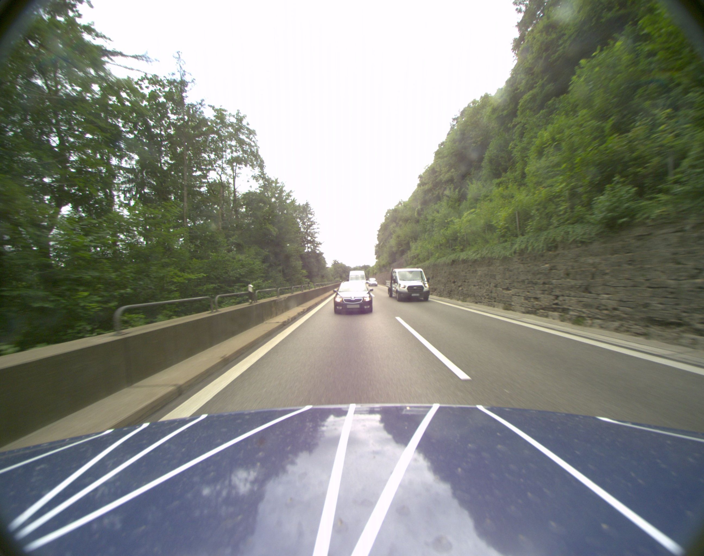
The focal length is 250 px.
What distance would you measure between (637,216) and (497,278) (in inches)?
212

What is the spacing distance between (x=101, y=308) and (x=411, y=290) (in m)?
15.1

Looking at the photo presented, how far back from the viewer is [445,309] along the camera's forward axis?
39.3 feet

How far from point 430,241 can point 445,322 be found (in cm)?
2046

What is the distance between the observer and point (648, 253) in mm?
5533

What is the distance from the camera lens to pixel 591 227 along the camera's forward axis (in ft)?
23.2

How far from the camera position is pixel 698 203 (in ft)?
16.0

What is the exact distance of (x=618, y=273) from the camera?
607 cm

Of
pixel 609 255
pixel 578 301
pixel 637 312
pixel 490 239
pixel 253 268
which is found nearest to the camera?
pixel 637 312

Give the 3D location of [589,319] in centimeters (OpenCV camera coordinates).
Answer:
(623, 102, 652)

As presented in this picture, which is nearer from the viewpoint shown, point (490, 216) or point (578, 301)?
point (578, 301)

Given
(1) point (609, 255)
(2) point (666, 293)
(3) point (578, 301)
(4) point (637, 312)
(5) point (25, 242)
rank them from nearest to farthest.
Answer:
(2) point (666, 293)
(4) point (637, 312)
(1) point (609, 255)
(3) point (578, 301)
(5) point (25, 242)

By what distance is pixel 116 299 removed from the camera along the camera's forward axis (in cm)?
805

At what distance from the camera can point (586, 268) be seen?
22.8 ft

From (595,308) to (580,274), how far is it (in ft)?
3.71

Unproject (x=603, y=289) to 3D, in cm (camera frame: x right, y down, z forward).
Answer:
(640, 23, 634)

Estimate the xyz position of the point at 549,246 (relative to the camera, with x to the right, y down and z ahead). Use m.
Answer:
(6.71, -1.18, 8.46)

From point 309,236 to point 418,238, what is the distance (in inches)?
1084

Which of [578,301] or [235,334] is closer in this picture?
[235,334]

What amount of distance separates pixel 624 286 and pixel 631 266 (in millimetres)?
490

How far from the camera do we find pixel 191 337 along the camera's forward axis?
15.7 ft

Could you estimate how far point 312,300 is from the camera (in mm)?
17830

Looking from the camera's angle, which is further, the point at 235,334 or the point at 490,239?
the point at 490,239
